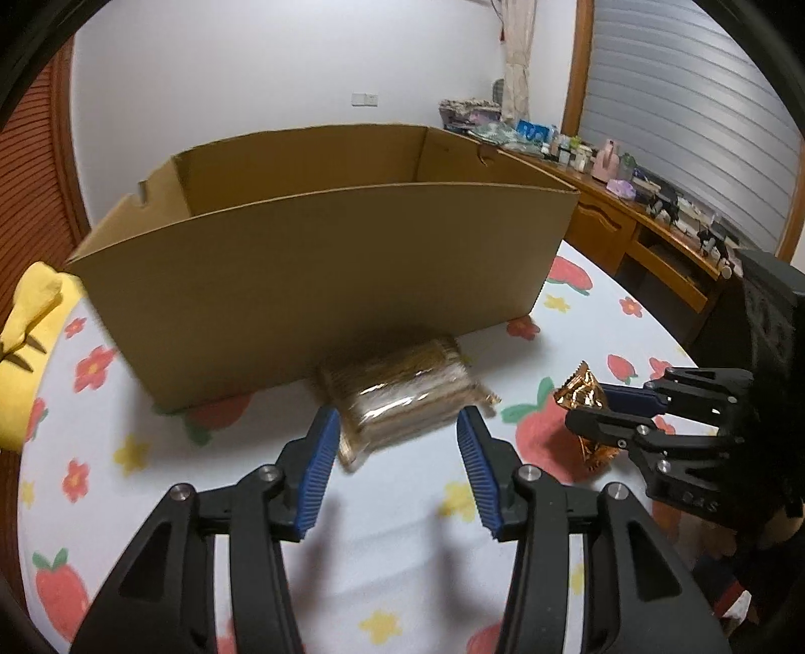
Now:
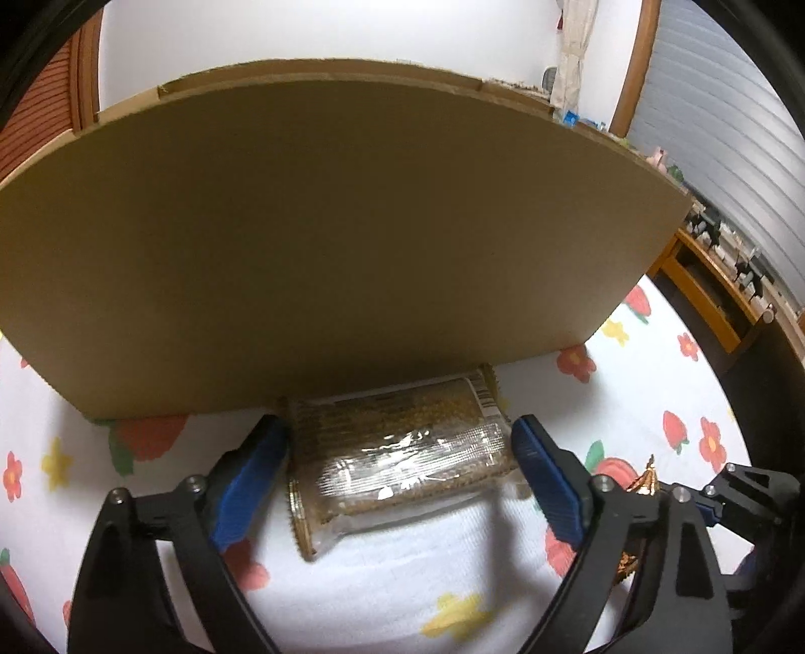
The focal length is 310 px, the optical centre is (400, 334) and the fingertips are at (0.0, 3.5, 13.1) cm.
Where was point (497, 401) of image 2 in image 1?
[459, 353]
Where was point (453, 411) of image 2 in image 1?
[430, 357]
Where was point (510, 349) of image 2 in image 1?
[465, 322]
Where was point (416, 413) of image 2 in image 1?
[406, 360]
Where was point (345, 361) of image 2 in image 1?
[356, 336]
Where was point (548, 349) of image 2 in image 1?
[497, 321]
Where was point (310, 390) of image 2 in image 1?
[334, 359]
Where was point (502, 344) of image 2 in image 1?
[457, 317]
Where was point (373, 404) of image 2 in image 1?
[377, 359]
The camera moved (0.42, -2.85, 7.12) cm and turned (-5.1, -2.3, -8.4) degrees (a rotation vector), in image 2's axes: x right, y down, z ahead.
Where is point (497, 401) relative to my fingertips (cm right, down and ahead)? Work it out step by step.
Same point in image 1: (459, 353)
Lens distortion: small
Corrected for the turn = (459, 353) rotated by (5.1, 2.3, 8.4) degrees = (470, 335)
Parallax in y = 335 - 401 = -66 px
Pixels from centre = 335 - 334 = 1 px
Depth = (focal length × move down - pixels from centre × move ahead) / parallax = (310 × (-2.85) - 1 × 7.12) / (-66) = (-883.5 - 7.12) / (-66) = -890.62 / (-66) = 13.5 cm
Right of the camera ≈ 4.4 cm
Down from the camera ≈ 3.1 cm
Offset = (right, down, depth) - fingertips = (4.4, 3.1, 13.5) - (0.0, 3.5, 13.1) = (4.4, -0.4, 0.4) cm
Between the fingers? maybe
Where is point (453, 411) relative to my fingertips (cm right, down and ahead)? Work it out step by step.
Same point in image 1: (430, 357)
Lens distortion: small
Corrected for the turn = (430, 357) rotated by (5.1, 2.3, 8.4) degrees = (441, 335)
Parallax in y = 335 - 411 = -76 px
Pixels from centre = 335 - 334 = 1 px
Depth = (focal length × move down - pixels from centre × move ahead) / parallax = (310 × (-2.85) - 1 × 7.12) / (-76) = (-883.5 - 7.12) / (-76) = -890.62 / (-76) = 11.7 cm
Right of the camera = (x - centre x) × depth / focal length = (453 - 400) × 11.7 / 310 = 2.0 cm
Down from the camera = (y - centre y) × depth / focal length = (411 - 334) × 11.7 / 310 = 2.9 cm
Offset = (right, down, depth) - fingertips = (2.0, 2.9, 11.7) - (0.0, 3.5, 13.1) = (2.0, -0.6, -1.4) cm
Between the fingers? maybe
